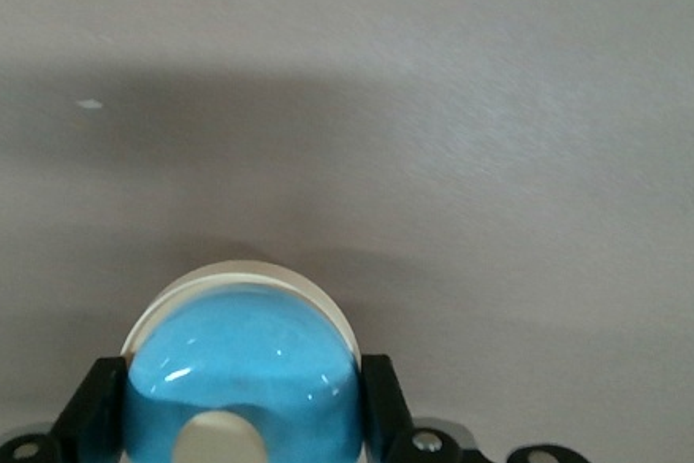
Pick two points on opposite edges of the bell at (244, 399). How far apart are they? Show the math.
Actual size: about 5.3 cm
Endpoints: (123, 402), (358, 397)
Size in the image = sqrt((358 - 123)^2 + (402 - 397)^2) = 235 px
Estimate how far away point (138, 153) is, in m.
0.195
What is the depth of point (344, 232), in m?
0.193
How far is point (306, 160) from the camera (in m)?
0.192
